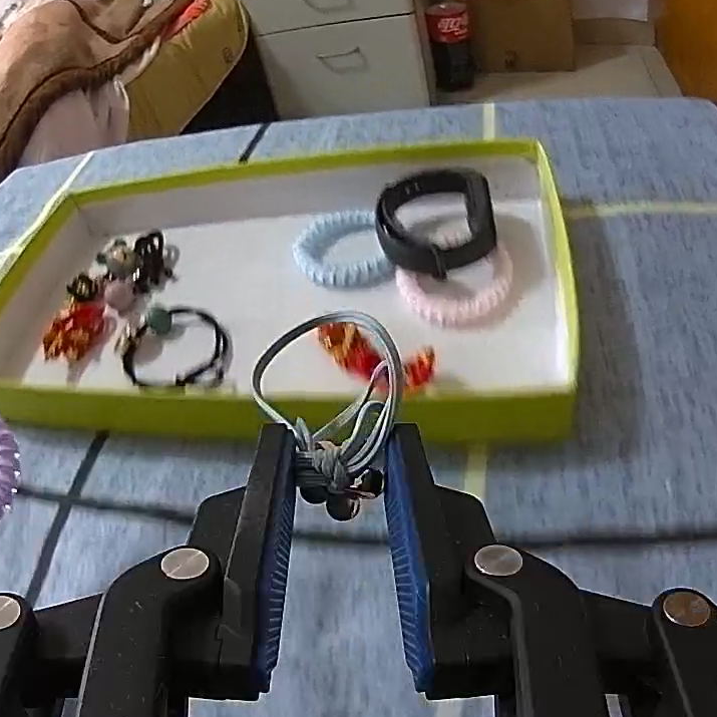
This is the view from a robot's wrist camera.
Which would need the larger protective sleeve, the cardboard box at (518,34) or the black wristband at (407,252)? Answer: The cardboard box
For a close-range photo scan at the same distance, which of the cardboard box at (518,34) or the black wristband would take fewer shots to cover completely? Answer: The black wristband
